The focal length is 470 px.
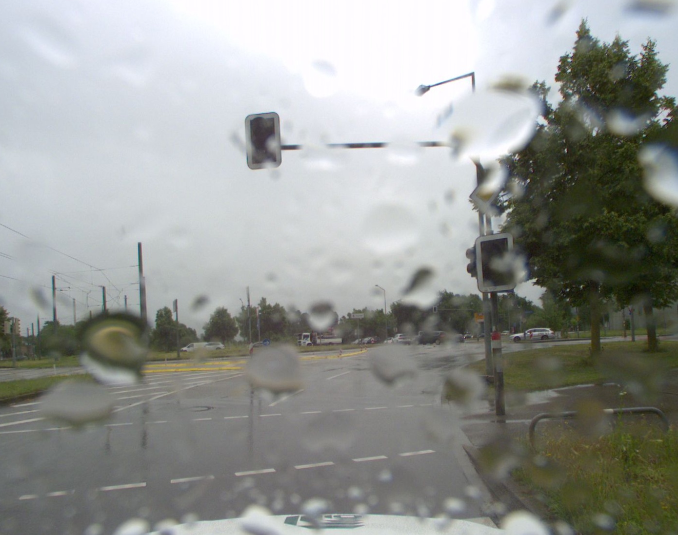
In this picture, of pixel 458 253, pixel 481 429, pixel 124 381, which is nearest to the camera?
pixel 481 429

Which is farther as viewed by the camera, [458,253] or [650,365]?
[650,365]

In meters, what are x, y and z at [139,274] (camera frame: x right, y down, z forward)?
(-14.79, 0.57, 34.46)

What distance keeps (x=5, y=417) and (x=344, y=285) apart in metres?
37.6

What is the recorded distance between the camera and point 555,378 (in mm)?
13252

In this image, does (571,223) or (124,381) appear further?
(124,381)

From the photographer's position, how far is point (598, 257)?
1900 centimetres

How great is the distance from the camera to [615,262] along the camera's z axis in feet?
60.1

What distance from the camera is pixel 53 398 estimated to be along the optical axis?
11.9 metres

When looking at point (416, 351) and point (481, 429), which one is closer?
point (481, 429)

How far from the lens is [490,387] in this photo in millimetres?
11931

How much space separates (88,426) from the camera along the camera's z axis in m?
7.97

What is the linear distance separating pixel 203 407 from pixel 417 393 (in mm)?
5340

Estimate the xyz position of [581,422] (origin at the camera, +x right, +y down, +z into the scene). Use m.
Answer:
(2.78, 1.78, 5.39)

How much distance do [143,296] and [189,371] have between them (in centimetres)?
1628

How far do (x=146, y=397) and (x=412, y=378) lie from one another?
8.36m

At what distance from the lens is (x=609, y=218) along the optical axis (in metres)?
14.5

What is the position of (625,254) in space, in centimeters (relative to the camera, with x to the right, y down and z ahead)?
(852, -29, 1482)

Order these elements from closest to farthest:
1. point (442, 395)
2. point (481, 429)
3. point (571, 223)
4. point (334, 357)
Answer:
point (481, 429) → point (442, 395) → point (571, 223) → point (334, 357)

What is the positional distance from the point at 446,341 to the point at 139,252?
36439 mm

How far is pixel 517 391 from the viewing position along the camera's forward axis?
11.2 meters

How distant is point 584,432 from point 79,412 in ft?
30.1

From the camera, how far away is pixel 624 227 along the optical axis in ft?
48.8
